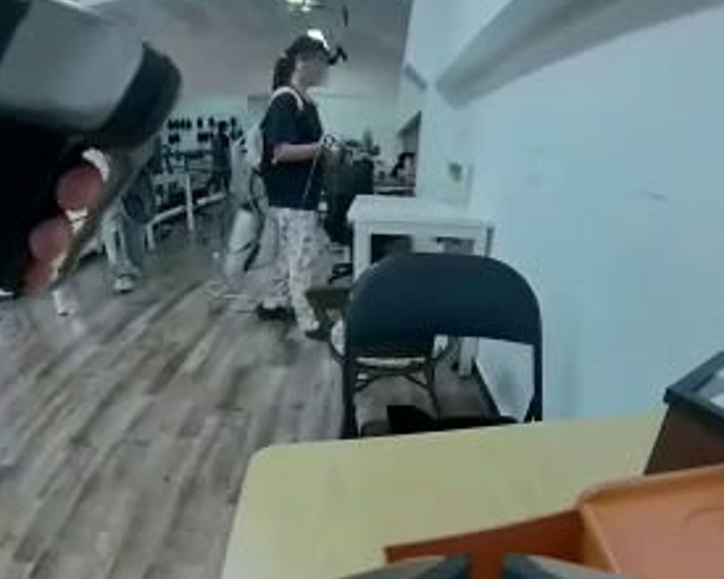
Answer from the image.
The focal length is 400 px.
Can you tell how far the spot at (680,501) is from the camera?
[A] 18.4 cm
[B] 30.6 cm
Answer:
[A]
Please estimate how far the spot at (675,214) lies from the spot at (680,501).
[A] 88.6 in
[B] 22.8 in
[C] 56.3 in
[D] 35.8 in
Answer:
[B]
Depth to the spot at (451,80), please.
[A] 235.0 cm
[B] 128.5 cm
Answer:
[A]
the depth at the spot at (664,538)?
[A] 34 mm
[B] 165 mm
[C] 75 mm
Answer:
[B]
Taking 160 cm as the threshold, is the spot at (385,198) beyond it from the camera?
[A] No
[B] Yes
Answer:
[B]
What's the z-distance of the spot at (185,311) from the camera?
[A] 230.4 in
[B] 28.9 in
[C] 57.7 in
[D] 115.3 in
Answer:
[D]
